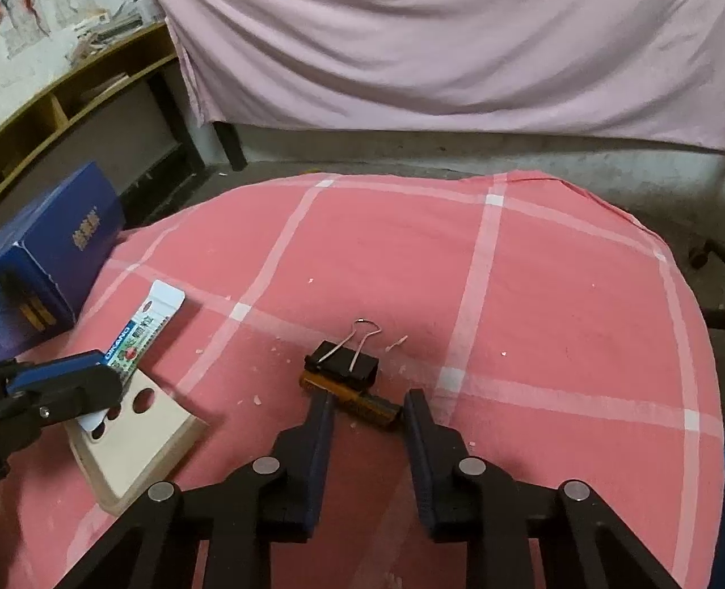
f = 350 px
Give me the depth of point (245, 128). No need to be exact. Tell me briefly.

Depth: 45 in.

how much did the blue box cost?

Can't tell from a photo.

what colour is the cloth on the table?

It's a pinkish red with pale lines across it.

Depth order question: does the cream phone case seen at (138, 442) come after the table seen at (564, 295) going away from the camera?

no

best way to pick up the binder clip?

Close the jaws gently on its solid body and avoid pulling on the thin wire handles.

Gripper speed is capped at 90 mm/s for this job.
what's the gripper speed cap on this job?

It's capped at 90 mm/s.

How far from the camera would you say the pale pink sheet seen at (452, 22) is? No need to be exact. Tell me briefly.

Around 23 in.

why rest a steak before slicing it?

Resting helps the meat hold on to its juices when you cut it.

